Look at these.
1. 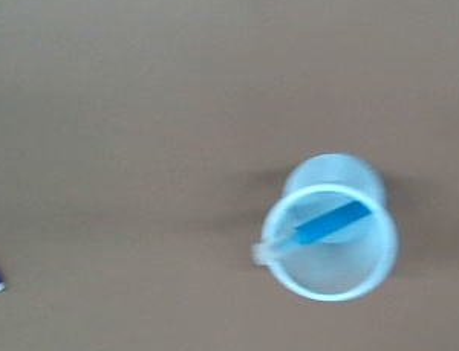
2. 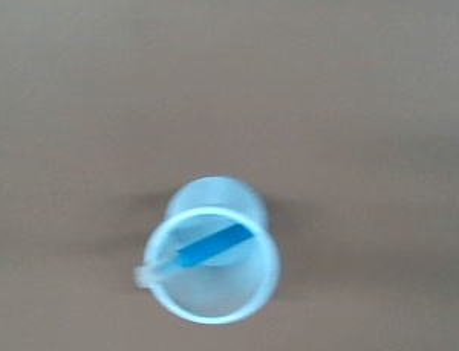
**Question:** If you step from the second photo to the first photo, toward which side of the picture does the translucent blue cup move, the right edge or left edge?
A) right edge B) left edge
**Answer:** A

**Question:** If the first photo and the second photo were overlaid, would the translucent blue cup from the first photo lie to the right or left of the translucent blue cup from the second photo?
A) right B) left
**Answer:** A

